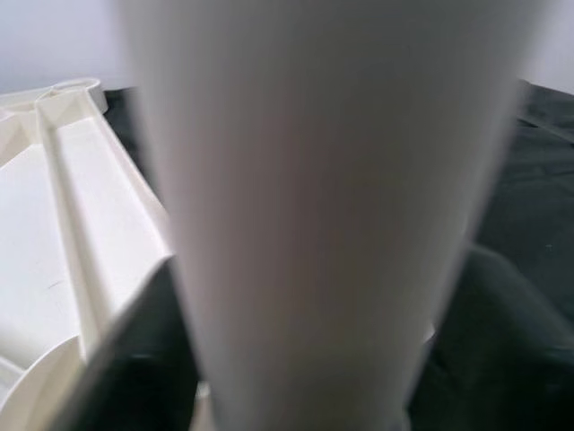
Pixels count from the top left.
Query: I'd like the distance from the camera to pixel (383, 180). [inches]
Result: 2.0 inches.
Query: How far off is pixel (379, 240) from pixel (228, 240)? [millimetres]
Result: 22 millimetres.
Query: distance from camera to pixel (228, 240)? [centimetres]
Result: 5.4 centimetres.
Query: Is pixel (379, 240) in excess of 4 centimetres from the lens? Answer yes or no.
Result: Yes.
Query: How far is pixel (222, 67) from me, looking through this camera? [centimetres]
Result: 4.6 centimetres.
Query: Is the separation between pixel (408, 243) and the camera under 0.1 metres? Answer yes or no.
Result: Yes.
